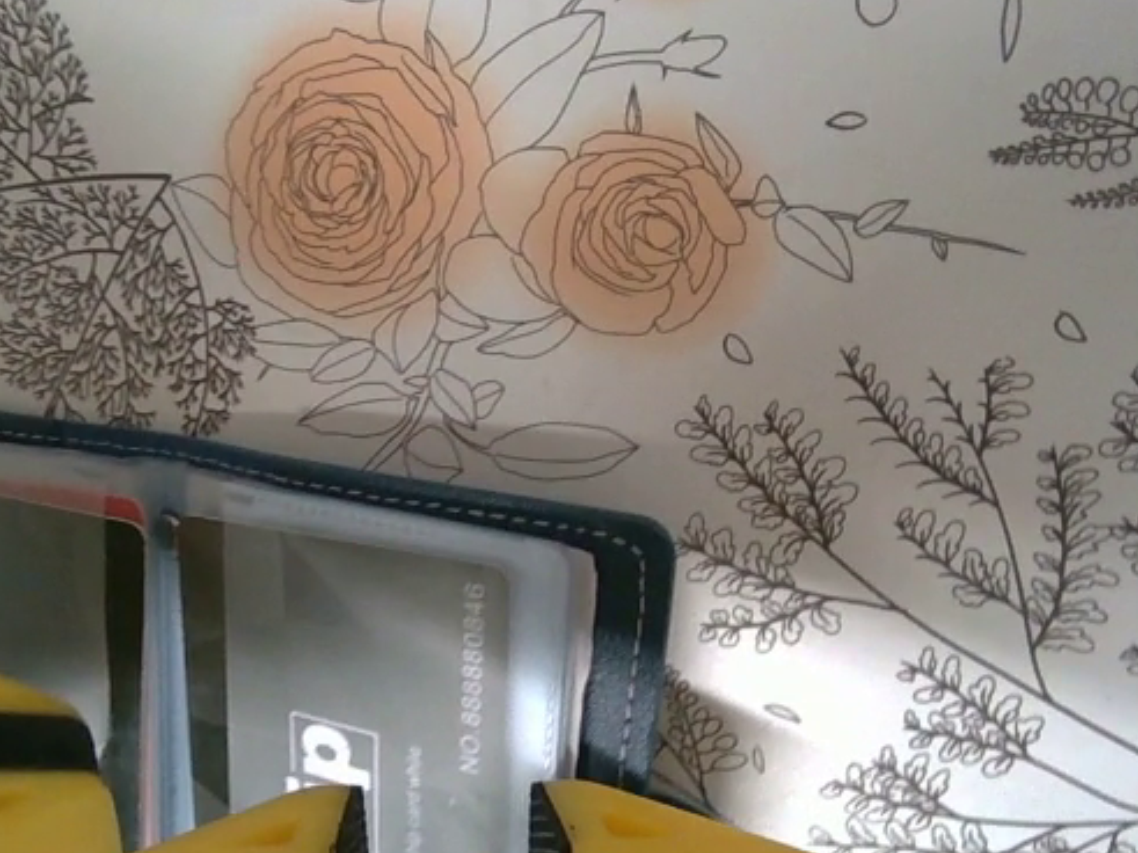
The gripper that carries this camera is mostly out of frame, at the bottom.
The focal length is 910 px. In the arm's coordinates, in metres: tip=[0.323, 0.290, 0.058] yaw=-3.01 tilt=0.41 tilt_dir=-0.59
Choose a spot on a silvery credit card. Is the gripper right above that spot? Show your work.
Silvery credit card: at (351, 659)
Spot straight below the gripper: (514, 708)
Error right in the image ≈ -0.024 m
Error up in the image ≈ 0.004 m
Image right, in the arm's axes = (cos(yaw), sin(yaw)) = (cos(-3.01), sin(-3.01)) = (-0.991, -0.131)
Image up, in the arm's axes = (-sin(yaw), cos(yaw)) = (0.131, -0.991)
Move = error right × image right + error up × image up = -0.024 × (-0.991, -0.131) + 0.004 × (0.131, -0.991) = (0.024, -0.001) m
Goal = tip + move = (0.323, 0.290) + (0.024, -0.001) = (0.347, 0.289) m
Length of the move = √(0.024² + (-0.001)²) = 0.024 m
Lined up (within 0.02 m)? 0.024 ≥ 0.02, so no
